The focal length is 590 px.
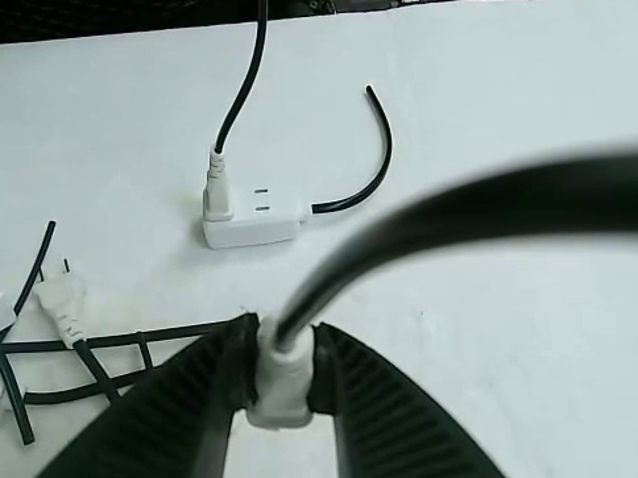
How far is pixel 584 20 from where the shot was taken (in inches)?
16.33

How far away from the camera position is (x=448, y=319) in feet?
0.914

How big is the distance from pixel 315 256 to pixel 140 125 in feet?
0.484

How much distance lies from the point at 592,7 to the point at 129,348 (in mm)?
383

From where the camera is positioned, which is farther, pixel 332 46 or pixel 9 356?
pixel 332 46

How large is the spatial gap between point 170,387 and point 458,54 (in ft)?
1.142

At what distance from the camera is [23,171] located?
1.131ft

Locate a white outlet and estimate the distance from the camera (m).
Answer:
(260, 220), 0.290 m

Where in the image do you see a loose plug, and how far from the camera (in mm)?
[69, 306], 281 mm

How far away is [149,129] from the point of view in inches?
14.28

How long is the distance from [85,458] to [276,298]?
203 millimetres

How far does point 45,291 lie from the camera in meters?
0.284

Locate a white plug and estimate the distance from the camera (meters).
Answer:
(280,387), 0.124 meters

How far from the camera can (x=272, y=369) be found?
12.1 cm

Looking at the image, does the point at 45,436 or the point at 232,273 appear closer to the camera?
the point at 45,436

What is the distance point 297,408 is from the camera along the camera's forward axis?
0.129 metres

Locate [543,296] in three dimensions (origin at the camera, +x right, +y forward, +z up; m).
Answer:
(0.107, 0.285, -0.028)

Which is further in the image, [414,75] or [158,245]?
[414,75]

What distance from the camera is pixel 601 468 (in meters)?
0.237

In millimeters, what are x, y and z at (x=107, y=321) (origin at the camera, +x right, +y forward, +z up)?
(-101, 283, -40)
